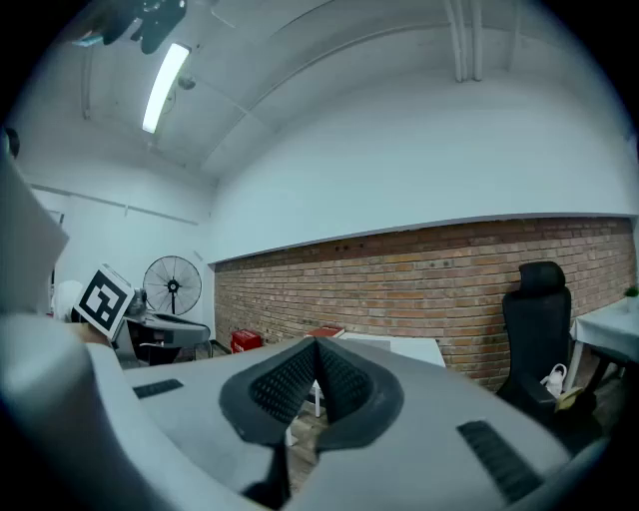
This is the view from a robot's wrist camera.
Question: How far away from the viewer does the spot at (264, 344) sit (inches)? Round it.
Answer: approx. 54 in

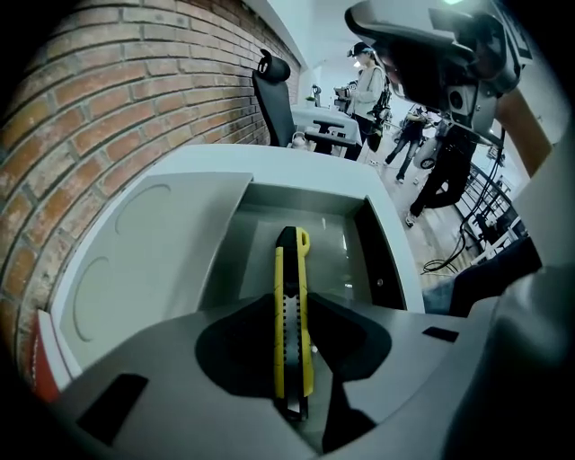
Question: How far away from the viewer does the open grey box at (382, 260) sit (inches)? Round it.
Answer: approx. 4 in

